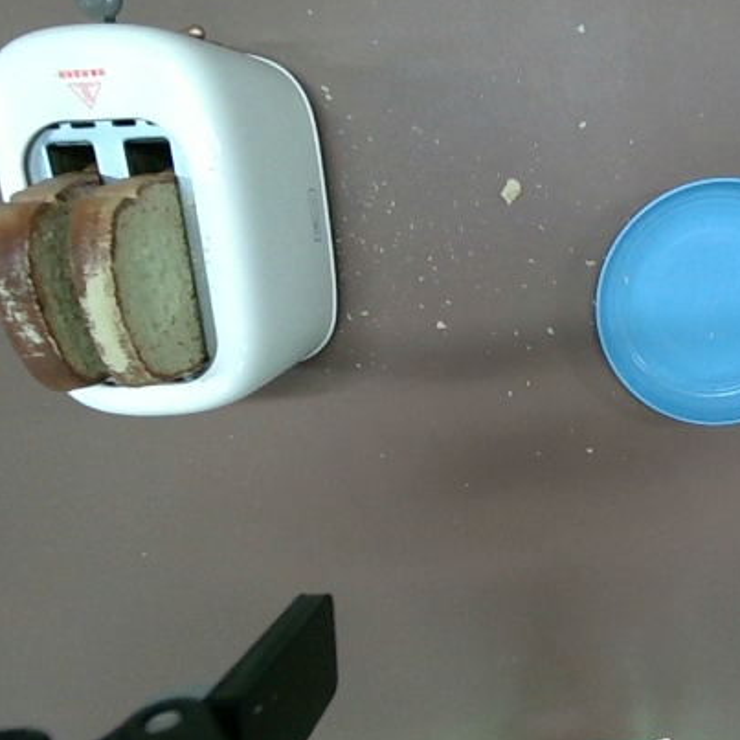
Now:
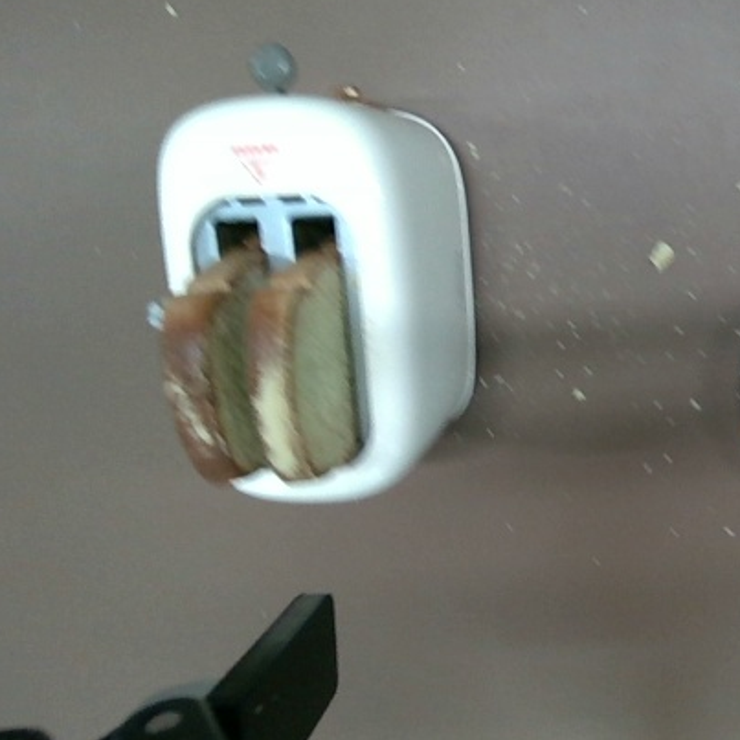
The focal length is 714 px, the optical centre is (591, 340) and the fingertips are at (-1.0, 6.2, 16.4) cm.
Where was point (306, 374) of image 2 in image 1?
[136, 279]
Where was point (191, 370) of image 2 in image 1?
[15, 272]
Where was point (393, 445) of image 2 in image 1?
[241, 358]
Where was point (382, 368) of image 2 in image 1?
[224, 284]
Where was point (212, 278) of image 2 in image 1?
[38, 190]
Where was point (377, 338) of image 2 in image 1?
[217, 255]
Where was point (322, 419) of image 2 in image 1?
[158, 325]
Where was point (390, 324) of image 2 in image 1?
[229, 242]
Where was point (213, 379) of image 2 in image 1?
[41, 283]
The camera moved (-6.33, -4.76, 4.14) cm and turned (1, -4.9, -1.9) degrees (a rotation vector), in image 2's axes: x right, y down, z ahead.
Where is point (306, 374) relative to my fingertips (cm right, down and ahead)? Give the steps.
In image 1: (136, 279)
Lens distortion: small
Corrected for the turn = (136, 279) rotated by (-1, 4.9, 1.9) degrees = (220, 281)
Disparity in y = 281 − 374 = -93 px
Pixels from centre = 281 − 340 = -59 px
Depth = (focal length × move down − pixels from centre × move ahead) / disparity = (714 × (-4.76) − (-59) × 4.14) / (-93) = (-3398.64 − (-244.26)) / (-93) = -3154.38 / (-93) = 33.9 cm
Right of the camera = (x − centre x) × depth / focal length = (306 − 591) × 33.9 / 714 = -13.5 cm
Down from the camera = (y − centre y) × depth / focal length = (374 − 340) × 33.9 / 714 = 1.6 cm
Offset = (right, down, depth) − fingertips = (-13.5, 1.6, 33.9) − (-1.0, 6.2, 16.4) = (-12.5, -4.6, 17.5) cm
Between the fingers? no
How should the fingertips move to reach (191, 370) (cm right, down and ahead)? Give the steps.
In image 1: (15, 272)
Lens distortion: small
Corrected for the turn = (15, 272) rotated by (-1, 4.9, 1.9) degrees = (112, 271)
Disparity in y = 271 − 370 = -99 px
Pixels from centre = 271 − 340 = -69 px
Depth = (focal length × move down − pixels from centre × move ahead) / disparity = (714 × (-4.76) − (-69) × 4.14) / (-99) = (-3398.64 − (-285.66)) / (-99) = -3112.98 / (-99) = 31.4 cm
Right of the camera ≈ -17.8 cm
Down from the camera ≈ 1.3 cm
Offset = (right, down, depth) − fingertips = (-17.8, 1.3, 31.4) − (-1.0, 6.2, 16.4) = (-16.8, -4.9, 15.0) cm
Between the fingers? no
